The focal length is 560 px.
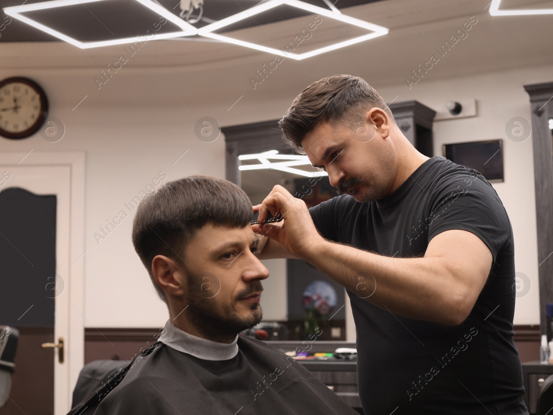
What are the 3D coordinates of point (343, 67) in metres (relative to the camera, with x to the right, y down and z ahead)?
(0.49, -1.03, 4.15)

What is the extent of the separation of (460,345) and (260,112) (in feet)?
11.0

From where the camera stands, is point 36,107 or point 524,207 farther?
point 36,107

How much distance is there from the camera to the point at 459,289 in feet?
3.95

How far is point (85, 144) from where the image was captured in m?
4.76

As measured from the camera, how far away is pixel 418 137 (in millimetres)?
3866

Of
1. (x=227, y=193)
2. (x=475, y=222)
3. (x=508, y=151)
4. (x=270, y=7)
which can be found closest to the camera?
(x=475, y=222)

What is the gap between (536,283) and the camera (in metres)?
3.50

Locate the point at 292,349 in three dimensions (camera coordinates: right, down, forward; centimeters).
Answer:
(11, 100, 397)

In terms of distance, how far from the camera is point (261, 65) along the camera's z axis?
172 inches

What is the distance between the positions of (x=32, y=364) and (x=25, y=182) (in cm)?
149

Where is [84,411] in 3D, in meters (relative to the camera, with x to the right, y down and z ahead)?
(-0.47, 0.50, 1.37)

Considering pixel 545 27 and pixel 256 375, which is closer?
pixel 256 375

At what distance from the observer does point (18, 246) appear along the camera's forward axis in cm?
466

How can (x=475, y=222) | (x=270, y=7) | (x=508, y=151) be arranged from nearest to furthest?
(x=475, y=222) < (x=270, y=7) < (x=508, y=151)

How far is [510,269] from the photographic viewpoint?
55.2 inches

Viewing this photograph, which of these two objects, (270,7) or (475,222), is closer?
(475,222)

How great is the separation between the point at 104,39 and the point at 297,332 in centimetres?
272

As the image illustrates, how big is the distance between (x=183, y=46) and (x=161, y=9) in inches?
59.3

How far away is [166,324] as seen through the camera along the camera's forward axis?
158 centimetres

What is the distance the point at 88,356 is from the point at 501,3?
3982 millimetres

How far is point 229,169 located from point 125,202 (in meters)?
1.01

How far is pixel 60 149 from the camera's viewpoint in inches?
188
